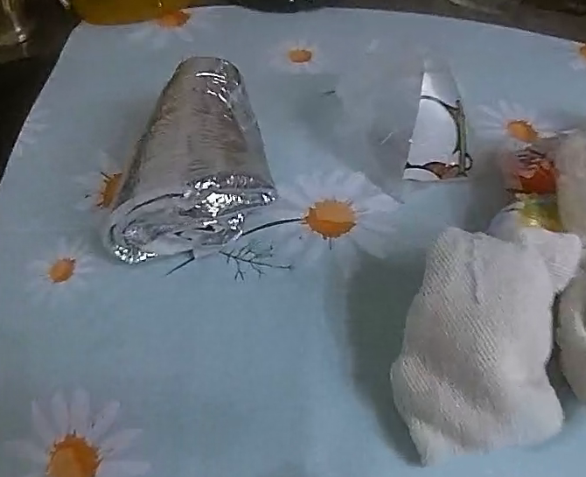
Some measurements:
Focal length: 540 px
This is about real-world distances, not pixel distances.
Can you measure the spot at (232, 171) to the spot at (501, 459)?
Answer:
Just about 15.7 cm.
What depth does the camera see the spot at (392, 137) at?
Answer:
25.7 cm or so.
Point to a daisy cloth, then give the depth in centimeters.
Answer:
(215, 397), 20.9 cm
The crumpled foil roll or the spot at (347, 54), which one's closer?
Answer:
The crumpled foil roll is closest.
